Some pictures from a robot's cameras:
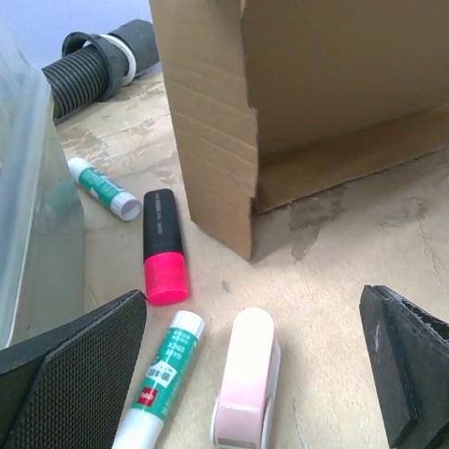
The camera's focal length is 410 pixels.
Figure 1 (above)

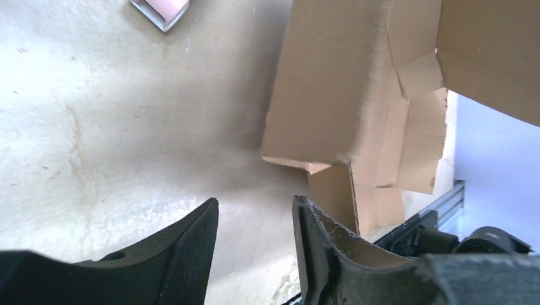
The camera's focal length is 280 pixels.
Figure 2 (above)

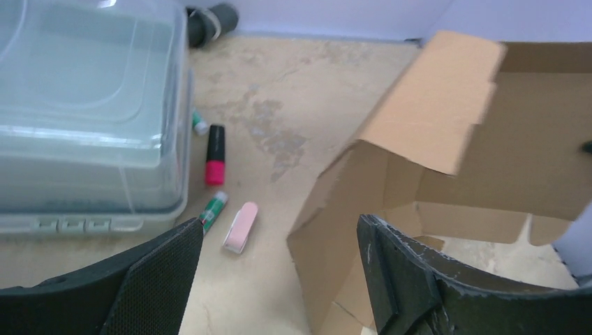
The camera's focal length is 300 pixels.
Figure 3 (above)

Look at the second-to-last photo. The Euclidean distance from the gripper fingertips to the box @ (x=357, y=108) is 3.0 inches.
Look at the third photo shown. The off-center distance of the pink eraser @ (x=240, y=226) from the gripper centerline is 2.8 inches to the left.
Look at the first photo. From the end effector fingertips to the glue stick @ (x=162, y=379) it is 4.0 inches.
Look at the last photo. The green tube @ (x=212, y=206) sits 11.5 inches from the gripper's fingertips.
